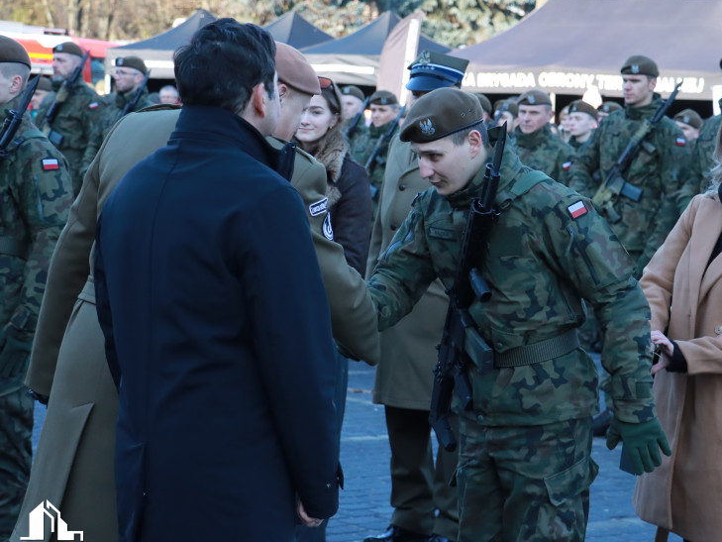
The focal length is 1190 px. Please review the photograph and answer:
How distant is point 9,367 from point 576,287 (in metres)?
2.53

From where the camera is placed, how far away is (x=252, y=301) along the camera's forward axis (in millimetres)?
2557

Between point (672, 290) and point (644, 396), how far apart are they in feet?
2.44

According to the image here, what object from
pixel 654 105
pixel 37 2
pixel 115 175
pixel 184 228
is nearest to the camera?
pixel 184 228

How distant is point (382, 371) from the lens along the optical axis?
19.3 ft

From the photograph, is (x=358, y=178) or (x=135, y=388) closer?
(x=135, y=388)

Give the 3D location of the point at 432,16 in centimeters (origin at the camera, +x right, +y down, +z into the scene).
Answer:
(213, -760, 3546)

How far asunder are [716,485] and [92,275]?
86.1 inches

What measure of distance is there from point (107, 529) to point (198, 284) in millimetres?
900

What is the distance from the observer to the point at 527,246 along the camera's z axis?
149 inches

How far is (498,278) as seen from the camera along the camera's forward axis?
12.5 ft

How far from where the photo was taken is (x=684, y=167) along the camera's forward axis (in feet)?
31.6

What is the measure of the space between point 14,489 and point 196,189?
2.95 metres

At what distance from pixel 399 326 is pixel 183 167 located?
3.30 m

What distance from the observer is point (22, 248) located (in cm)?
524

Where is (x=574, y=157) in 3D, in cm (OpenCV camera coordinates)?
(192, -102, 1063)

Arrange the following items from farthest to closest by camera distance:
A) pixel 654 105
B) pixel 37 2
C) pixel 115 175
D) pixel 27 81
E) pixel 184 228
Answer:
pixel 37 2 → pixel 654 105 → pixel 27 81 → pixel 115 175 → pixel 184 228

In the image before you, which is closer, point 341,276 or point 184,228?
point 184,228

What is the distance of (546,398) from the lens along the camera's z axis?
149 inches

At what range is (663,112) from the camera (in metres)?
9.70

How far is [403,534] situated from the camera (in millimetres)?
5930

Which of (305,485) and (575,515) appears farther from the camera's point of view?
(575,515)

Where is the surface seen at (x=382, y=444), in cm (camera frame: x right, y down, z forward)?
(15, 118, 813)
